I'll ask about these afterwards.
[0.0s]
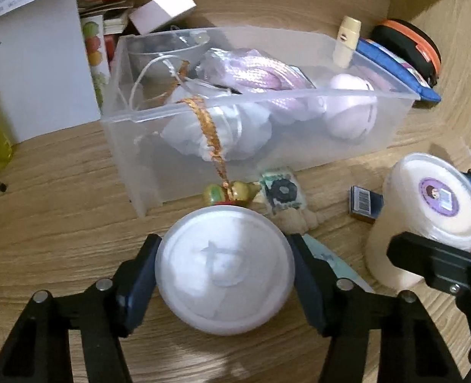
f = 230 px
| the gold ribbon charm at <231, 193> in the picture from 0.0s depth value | 15 centimeters |
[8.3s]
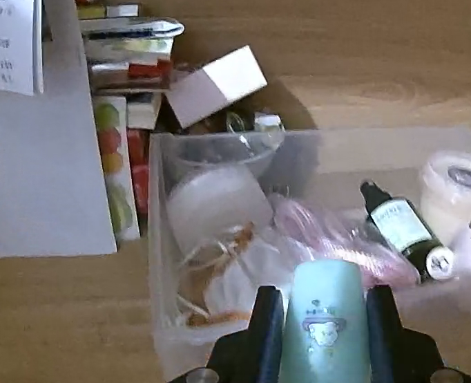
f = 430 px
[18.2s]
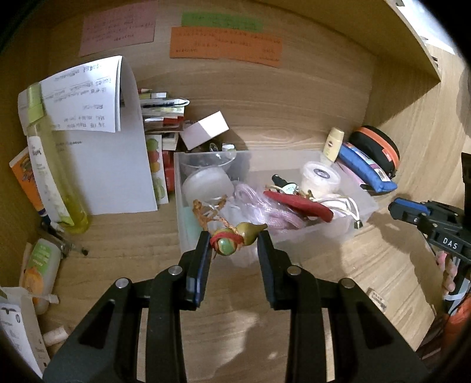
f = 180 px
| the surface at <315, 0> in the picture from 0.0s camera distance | 28 centimeters |
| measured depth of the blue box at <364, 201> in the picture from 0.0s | 16 centimeters |
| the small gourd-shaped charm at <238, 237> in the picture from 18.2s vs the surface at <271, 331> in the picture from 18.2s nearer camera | The small gourd-shaped charm at <238, 237> in the picture from 18.2s |
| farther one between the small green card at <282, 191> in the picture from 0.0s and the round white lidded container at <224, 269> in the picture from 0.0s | The small green card |
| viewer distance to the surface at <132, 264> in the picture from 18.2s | 18 centimeters |
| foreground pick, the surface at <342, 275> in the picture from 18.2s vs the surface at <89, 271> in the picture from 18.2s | The surface at <89, 271> in the picture from 18.2s |
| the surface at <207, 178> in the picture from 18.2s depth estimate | 22 centimeters |
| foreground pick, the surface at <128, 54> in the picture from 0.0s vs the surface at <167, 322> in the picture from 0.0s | The surface at <167, 322> in the picture from 0.0s |
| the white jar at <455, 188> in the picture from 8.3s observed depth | 25 centimeters |
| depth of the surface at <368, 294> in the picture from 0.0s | 7 centimeters |
